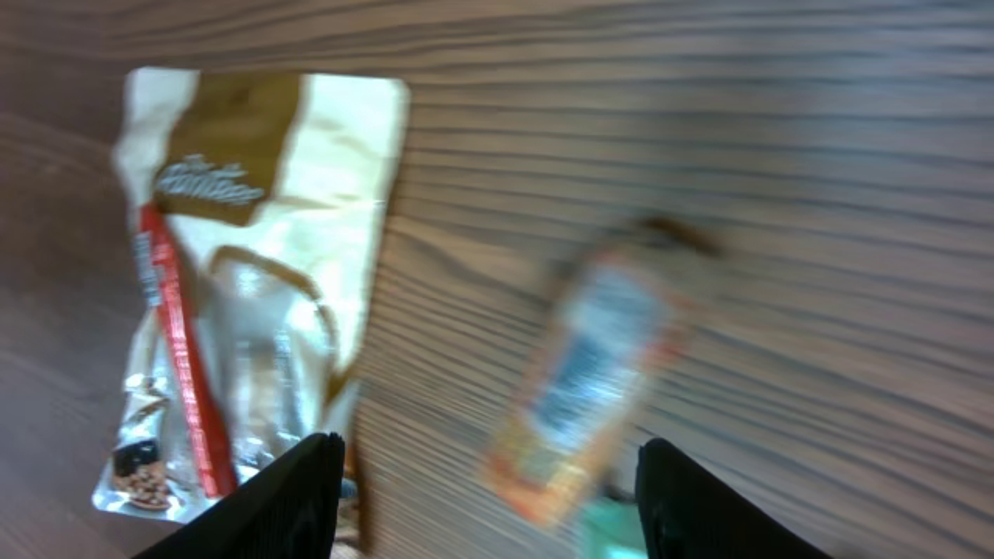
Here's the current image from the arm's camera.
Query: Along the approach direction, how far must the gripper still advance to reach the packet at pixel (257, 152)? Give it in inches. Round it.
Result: 5
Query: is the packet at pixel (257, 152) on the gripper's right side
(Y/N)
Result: N
